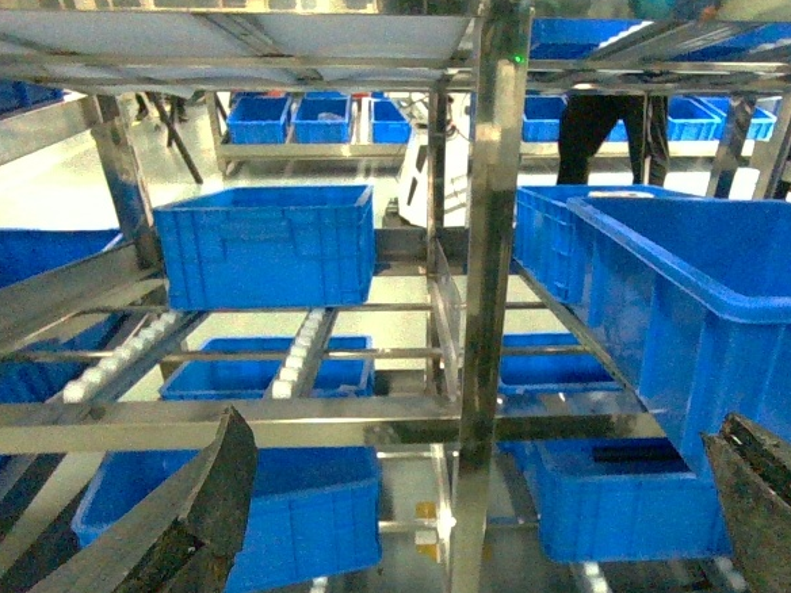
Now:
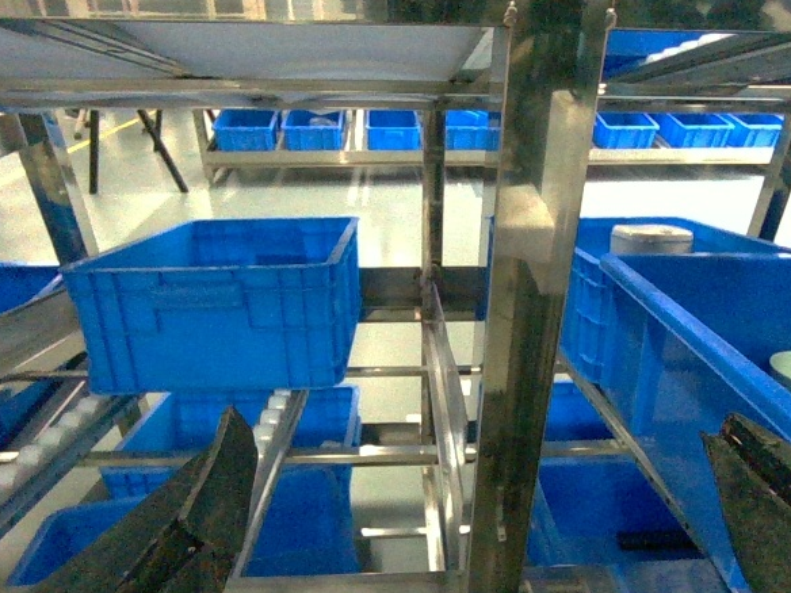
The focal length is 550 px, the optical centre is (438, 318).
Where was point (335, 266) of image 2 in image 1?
[361, 207]
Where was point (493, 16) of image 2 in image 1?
[473, 9]
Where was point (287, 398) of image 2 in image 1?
[322, 315]
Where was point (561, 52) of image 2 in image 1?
[509, 34]
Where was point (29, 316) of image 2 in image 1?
[103, 262]
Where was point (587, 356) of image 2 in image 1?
[559, 283]
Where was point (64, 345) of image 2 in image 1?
[129, 289]
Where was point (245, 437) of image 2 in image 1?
on the gripper
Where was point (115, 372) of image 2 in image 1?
[189, 293]
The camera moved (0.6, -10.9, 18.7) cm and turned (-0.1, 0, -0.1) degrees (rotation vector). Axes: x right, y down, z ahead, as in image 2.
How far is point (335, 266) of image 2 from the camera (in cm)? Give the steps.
Same point in image 1: (361, 207)
Lens distortion: small
With the camera's turn undone = (361, 207) rotated by (0.1, 0, 0.1) degrees = (361, 206)
Parallax in y = 206 - 266 = -60 px
Pixels from centre = 206 - 318 = -112 px
Depth = (focal length × move down - pixels from centre × move ahead) / parallax = (550 × (-10.9) - (-112) × 18.7) / (-60) = (-5995 - (-2094.4)) / (-60) = -3900.6 / (-60) = 65.0 cm
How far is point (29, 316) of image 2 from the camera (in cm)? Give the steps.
Same point in image 1: (103, 262)
Lens distortion: small
With the camera's turn undone = (103, 262) rotated by (0.1, 0, 0.1) degrees = (103, 260)
Parallax in x = 103 - 29 = 74 px
Pixels from centre = 103 - 438 = -335 px
Depth = (focal length × move right - pixels from centre × move ahead) / parallax = (550 × 0.6 - (-335) × 18.7) / 74 = (330 - (-6264.5)) / 74 = 6594.5 / 74 = 89.1 cm
